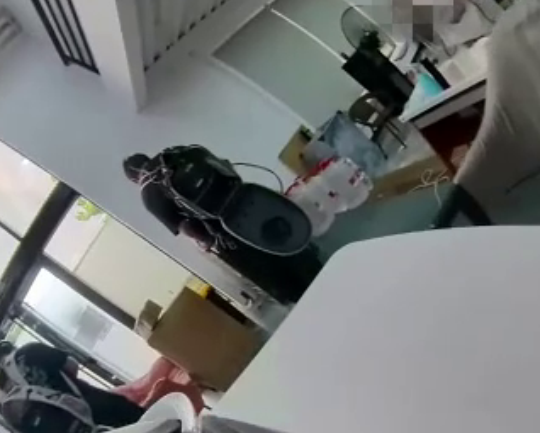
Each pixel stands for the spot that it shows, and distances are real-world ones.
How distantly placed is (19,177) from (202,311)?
3047 mm

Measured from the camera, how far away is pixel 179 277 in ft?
9.50

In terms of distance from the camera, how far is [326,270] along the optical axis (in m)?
0.45

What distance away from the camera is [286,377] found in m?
0.31

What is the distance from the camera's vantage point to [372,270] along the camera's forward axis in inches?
13.92

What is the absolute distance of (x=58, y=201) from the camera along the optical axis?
250.4 cm

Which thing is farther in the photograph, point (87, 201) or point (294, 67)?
point (294, 67)

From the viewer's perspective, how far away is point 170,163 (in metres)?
1.36

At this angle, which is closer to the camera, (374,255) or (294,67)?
(374,255)

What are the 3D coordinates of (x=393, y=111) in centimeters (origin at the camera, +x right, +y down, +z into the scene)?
(163.4, -141.2, 346.7)

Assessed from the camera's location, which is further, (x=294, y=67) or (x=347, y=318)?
(x=294, y=67)

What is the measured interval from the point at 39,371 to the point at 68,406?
0.878ft

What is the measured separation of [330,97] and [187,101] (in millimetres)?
1969

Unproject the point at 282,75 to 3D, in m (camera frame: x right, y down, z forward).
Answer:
(0.241, -1.938, 3.610)

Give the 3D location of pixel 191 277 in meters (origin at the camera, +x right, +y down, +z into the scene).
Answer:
(-0.940, 0.720, 2.947)

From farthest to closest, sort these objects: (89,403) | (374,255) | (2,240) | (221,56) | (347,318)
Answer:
1. (221,56)
2. (2,240)
3. (89,403)
4. (374,255)
5. (347,318)

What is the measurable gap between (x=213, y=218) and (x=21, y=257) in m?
2.81

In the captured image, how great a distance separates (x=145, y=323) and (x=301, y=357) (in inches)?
61.48

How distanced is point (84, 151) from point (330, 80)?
3.46 metres

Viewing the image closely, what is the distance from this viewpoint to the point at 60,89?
2539 mm

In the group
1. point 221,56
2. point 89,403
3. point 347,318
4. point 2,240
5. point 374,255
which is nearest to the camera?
point 347,318

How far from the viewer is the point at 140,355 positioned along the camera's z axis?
2.52 m

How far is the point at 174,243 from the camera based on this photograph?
8.824ft
